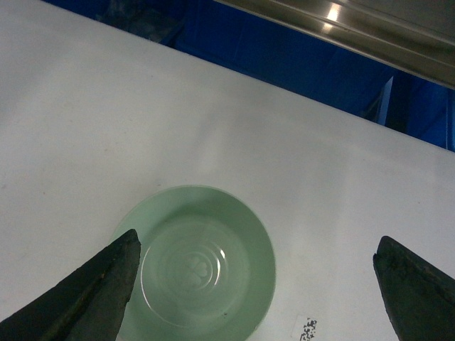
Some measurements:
measured fingertip distance to the green bowl at column 204, row 284: 0.152 m.
